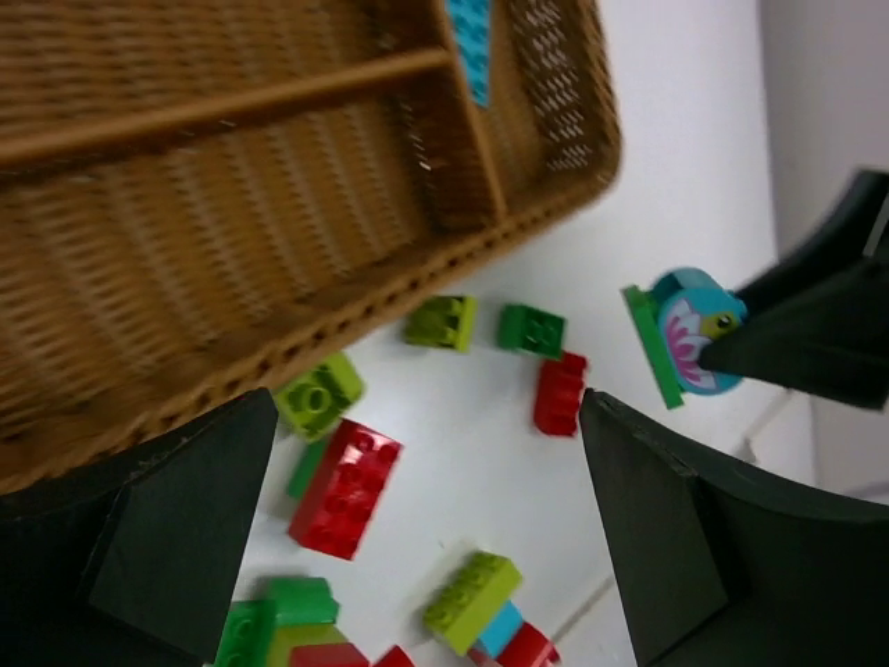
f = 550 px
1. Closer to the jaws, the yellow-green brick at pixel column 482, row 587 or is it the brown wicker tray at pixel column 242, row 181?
the brown wicker tray
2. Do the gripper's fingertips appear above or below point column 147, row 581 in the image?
above
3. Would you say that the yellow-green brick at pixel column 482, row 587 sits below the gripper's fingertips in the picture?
yes
